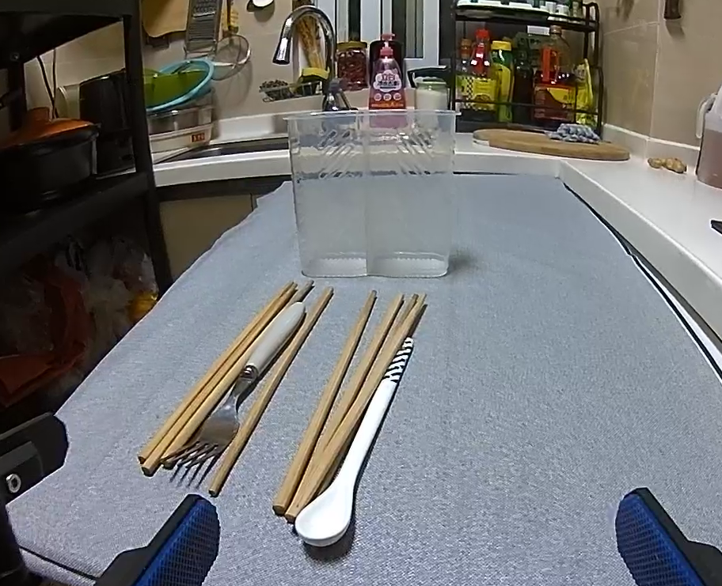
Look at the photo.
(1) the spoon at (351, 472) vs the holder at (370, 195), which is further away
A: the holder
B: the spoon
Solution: A
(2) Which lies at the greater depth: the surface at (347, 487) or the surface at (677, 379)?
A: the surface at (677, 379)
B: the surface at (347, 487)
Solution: A
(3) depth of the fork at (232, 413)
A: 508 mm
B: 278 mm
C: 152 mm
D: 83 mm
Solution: B
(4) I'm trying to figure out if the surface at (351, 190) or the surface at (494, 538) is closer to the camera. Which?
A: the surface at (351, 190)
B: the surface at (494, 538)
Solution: B
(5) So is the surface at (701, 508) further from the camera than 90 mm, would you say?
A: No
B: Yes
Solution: B
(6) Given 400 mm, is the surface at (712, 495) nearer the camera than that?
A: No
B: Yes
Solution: B
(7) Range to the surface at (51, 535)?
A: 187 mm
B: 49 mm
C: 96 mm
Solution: A
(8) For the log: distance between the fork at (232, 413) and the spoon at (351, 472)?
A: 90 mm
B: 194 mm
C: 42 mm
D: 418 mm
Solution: A
